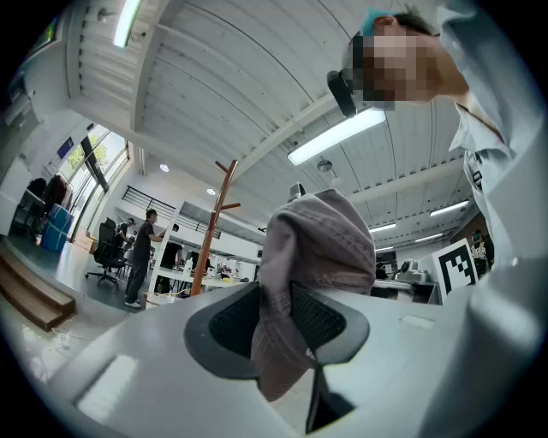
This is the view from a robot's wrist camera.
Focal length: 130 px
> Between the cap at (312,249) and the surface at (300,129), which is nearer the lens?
The cap at (312,249).
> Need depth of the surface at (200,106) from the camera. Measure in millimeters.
1235 mm.
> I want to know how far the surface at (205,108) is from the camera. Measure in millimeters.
1264 mm.
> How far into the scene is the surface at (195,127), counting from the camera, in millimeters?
1516 mm.
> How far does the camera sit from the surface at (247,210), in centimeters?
362.9 cm.
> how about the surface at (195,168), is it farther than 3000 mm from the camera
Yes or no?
No.
